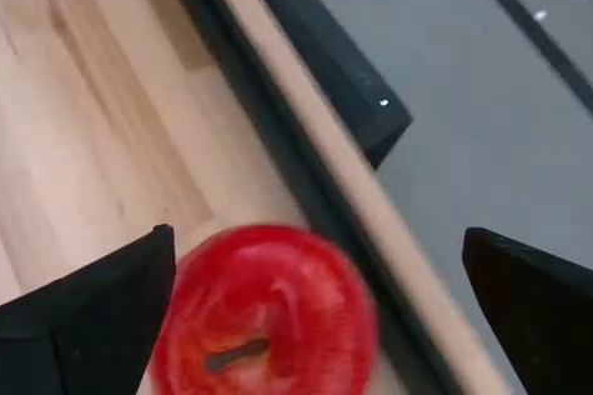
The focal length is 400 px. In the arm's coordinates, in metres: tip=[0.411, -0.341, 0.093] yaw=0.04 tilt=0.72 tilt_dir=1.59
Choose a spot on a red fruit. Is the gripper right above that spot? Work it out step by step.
Red fruit: pixel (272, 295)
Going straight down, the gripper lands at: (318, 255)
Offset right in the image ≈ -0.016 m
Offset up in the image ≈ -0.012 m
Image right, in the arm's axes = (cos(yaw), sin(yaw)) = (cos(0.04), sin(0.04)) = (0.999, 0.040)
Image up, in the arm's axes = (-sin(yaw), cos(yaw)) = (-0.040, 0.999)
Move = offset right * image right + offset up * image up = -0.016 * (0.999, 0.040) + (-0.012) * (-0.040, 0.999) = (-0.016, -0.013) m
Target = tip + move = (0.411, -0.341) + (-0.016, -0.013) = (0.395, -0.354) m
Length of the move = sqrt((-0.016)^2 + (-0.013)^2) = 0.021 m
Lined up (within 0.02 m)? 0.021 >= 0.02, so no
